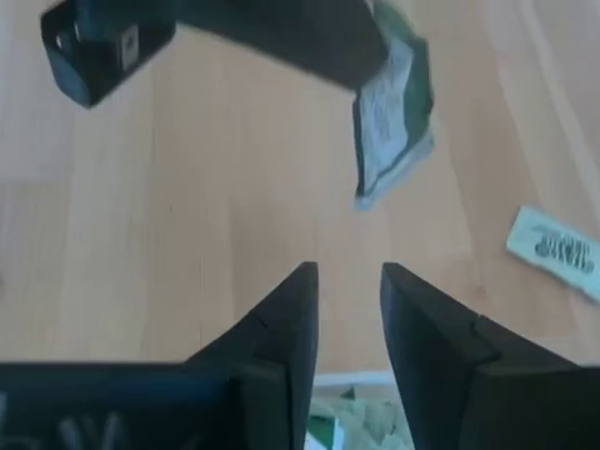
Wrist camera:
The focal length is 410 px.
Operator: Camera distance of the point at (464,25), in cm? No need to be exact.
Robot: approx. 30 centimetres
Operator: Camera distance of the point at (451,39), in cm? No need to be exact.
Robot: approx. 29 centimetres
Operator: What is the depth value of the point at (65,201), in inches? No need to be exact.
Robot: approx. 10 inches
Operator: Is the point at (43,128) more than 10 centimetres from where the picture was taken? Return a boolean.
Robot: true
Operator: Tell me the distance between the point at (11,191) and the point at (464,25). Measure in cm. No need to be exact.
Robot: approx. 32 centimetres
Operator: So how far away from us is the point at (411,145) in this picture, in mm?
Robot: approx. 102 millimetres
